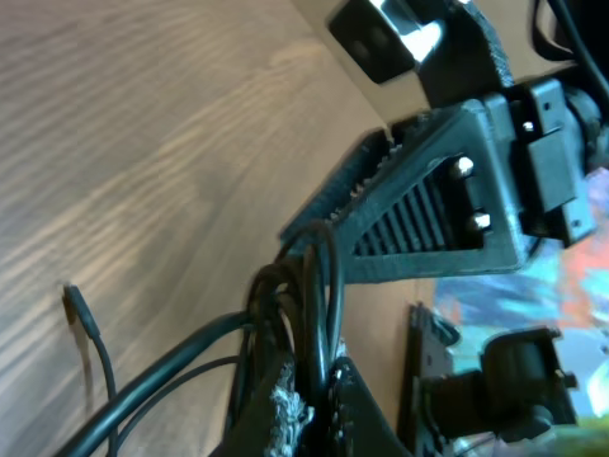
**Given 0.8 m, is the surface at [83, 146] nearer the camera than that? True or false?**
true

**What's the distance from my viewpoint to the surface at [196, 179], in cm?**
about 38.3 cm

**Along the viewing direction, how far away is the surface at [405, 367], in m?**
about 0.496 m

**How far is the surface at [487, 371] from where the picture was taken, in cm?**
about 37.9 cm

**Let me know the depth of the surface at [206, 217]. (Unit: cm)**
about 37.2 cm

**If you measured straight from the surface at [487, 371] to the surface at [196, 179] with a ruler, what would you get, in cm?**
about 32.6 cm

